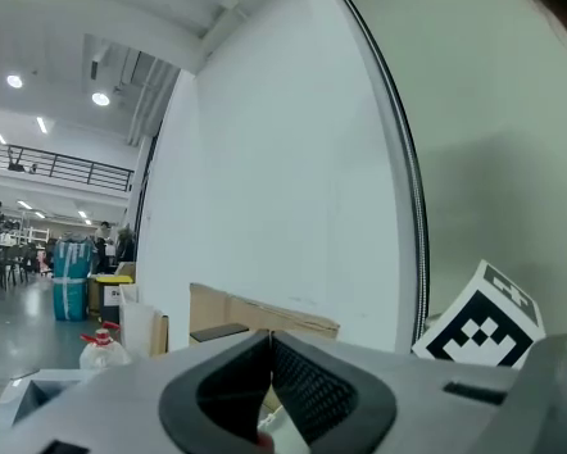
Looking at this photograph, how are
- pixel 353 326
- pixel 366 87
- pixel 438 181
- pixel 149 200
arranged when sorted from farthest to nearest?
pixel 149 200 → pixel 438 181 → pixel 366 87 → pixel 353 326

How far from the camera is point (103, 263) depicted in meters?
3.494

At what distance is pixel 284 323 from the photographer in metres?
0.340

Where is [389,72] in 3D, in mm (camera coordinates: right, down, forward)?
(352, -510, 505)

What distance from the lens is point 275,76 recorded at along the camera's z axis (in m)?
0.545

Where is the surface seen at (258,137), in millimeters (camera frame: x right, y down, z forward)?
(-71, -263, 540)

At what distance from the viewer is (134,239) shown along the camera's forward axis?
382.9cm

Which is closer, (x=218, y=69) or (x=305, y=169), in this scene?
(x=305, y=169)

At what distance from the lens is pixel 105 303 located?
147.9 cm

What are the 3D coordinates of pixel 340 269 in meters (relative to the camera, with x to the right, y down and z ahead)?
(0.092, 0.068, 0.299)

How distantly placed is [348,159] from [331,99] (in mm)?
159

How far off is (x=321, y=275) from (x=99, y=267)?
5.452m

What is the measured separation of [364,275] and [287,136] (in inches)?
13.97

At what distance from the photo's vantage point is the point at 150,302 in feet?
3.957

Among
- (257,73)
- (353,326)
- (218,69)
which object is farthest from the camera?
(218,69)

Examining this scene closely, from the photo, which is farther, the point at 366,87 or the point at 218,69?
the point at 218,69

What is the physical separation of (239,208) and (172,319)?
0.741 m

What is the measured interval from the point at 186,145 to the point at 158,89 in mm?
4907

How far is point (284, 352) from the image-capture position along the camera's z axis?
0.089 metres

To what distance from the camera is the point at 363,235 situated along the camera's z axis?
0.281 meters

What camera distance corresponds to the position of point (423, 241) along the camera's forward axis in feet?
1.323

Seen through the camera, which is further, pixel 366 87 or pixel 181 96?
pixel 181 96

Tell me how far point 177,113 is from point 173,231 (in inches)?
54.88
